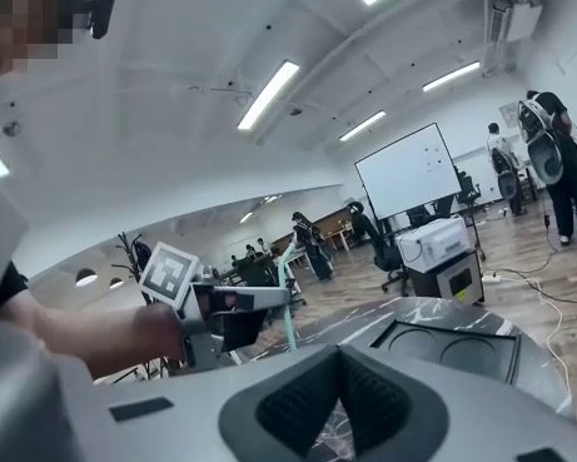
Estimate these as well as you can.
Q1. The spot at pixel x=437, y=228 closer than the spot at pixel x=366, y=143? Return a boolean.
A1. true

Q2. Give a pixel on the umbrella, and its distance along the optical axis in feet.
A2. I don't see any umbrella in this image.

Q3. What distance is the spot at pixel x=362, y=107 from the camera at?
A3. It's about 12.7 ft away.

